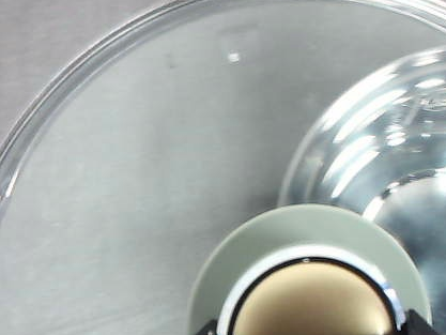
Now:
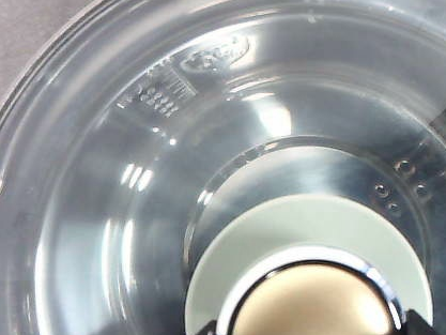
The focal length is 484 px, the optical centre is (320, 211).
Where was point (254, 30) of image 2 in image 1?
out of view
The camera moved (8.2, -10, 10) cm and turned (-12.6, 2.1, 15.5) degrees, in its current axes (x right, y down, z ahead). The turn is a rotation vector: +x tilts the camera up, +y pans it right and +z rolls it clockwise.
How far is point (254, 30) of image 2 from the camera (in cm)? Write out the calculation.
Match in image 1: out of view, so can't triangulate
Depth ~ 18.8 cm
